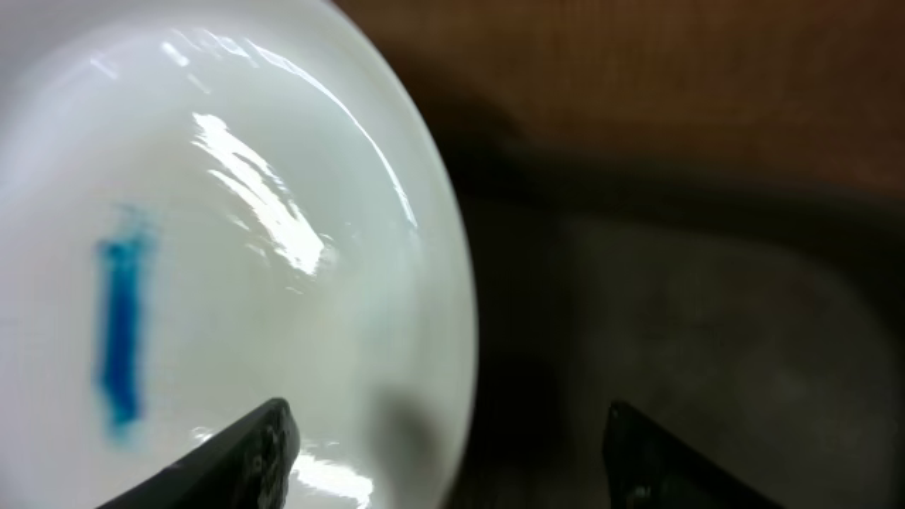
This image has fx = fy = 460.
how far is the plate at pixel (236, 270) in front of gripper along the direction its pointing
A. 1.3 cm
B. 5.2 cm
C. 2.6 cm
B.
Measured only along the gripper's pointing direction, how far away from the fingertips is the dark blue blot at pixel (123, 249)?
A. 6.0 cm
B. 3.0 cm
A.
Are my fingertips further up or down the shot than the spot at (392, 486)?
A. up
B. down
A.
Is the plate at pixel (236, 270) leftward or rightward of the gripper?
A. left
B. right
A.
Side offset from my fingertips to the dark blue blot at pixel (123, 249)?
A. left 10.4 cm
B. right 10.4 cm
A.
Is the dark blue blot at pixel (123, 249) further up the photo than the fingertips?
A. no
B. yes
B.
